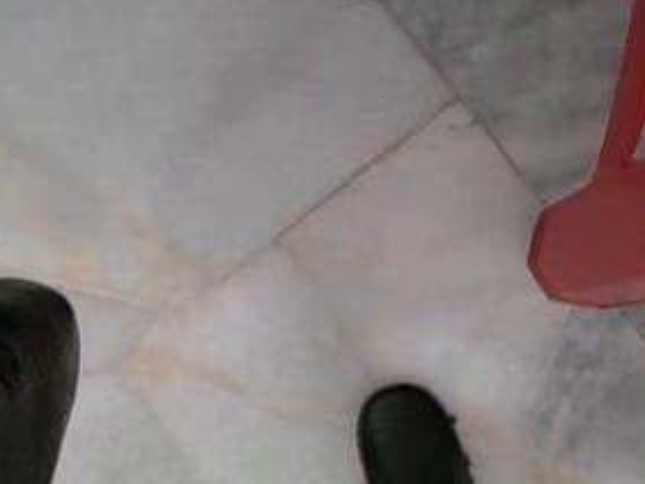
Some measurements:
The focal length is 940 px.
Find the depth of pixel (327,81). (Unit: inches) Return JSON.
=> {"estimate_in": 26.6}
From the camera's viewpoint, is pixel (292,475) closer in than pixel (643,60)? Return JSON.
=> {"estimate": false}
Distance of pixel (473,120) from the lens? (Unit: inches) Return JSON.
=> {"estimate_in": 26.5}
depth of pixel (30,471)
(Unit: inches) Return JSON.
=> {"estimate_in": 3.4}
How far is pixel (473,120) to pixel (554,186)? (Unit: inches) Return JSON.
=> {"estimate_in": 2.9}
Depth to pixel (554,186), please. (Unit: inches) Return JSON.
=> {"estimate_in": 26.3}
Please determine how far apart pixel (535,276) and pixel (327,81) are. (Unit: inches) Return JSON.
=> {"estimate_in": 8.0}
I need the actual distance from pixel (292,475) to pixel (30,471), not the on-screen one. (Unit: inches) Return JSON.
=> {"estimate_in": 23.2}
